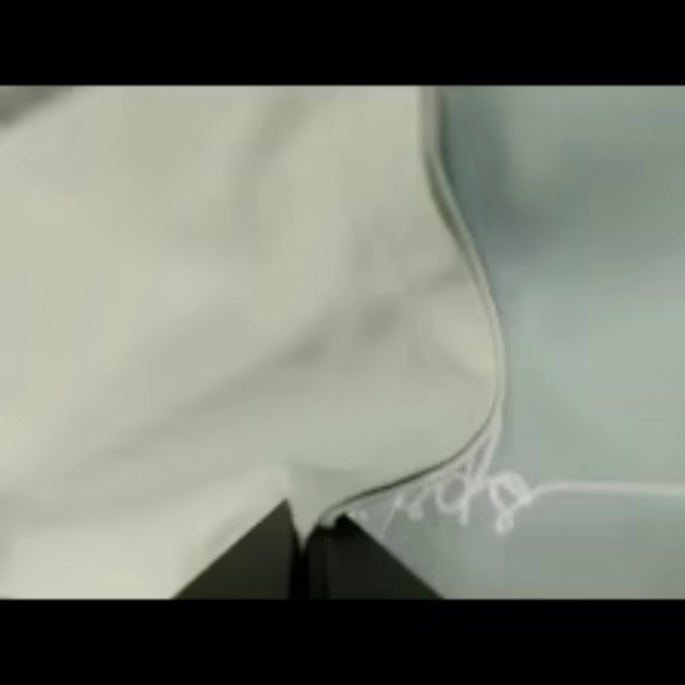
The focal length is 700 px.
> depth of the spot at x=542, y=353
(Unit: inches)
Depth: 7.3 inches.
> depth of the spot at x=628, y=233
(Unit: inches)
Depth: 6.3 inches.
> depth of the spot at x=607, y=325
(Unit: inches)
Depth: 6.8 inches.
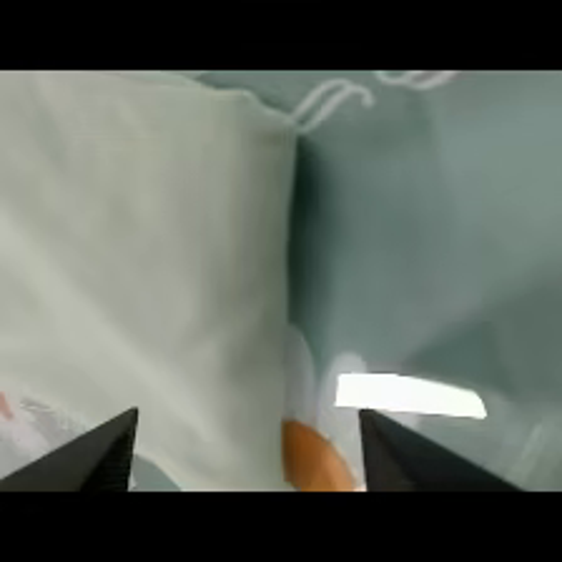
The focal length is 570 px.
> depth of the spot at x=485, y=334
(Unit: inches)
Depth: 6.1 inches.
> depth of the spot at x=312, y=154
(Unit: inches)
Depth: 6.5 inches.
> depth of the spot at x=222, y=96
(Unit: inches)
Depth: 6.8 inches.
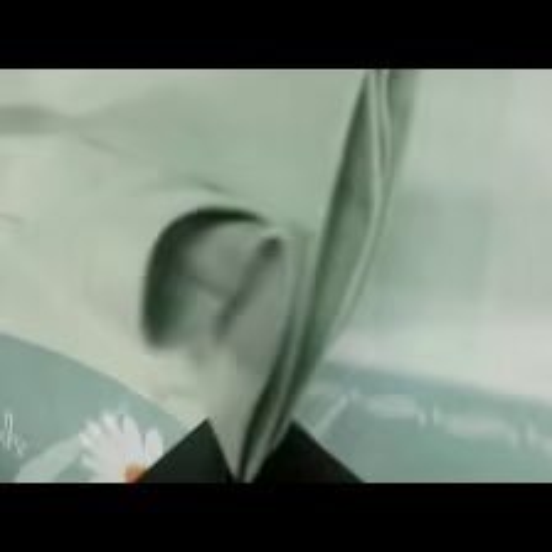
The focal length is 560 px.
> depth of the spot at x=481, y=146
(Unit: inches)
Depth: 7.2 inches.
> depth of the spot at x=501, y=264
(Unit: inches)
Depth: 7.7 inches.
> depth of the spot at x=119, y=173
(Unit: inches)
Depth: 10.6 inches.
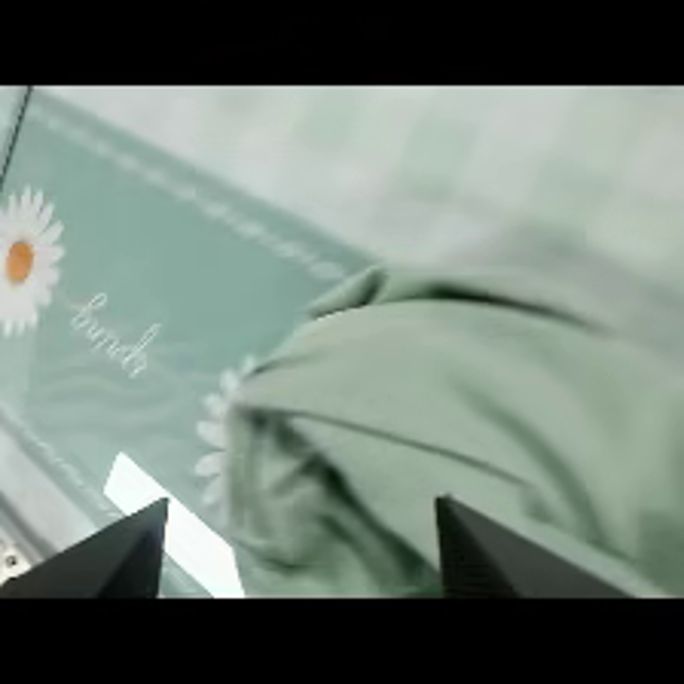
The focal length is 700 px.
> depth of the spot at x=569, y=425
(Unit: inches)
Depth: 12.5 inches.
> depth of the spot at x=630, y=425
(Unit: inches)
Depth: 12.2 inches.
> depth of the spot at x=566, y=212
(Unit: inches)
Depth: 13.1 inches.
